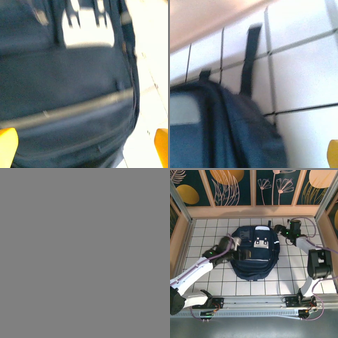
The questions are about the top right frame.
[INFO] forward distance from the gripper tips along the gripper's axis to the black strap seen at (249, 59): 20.8 cm
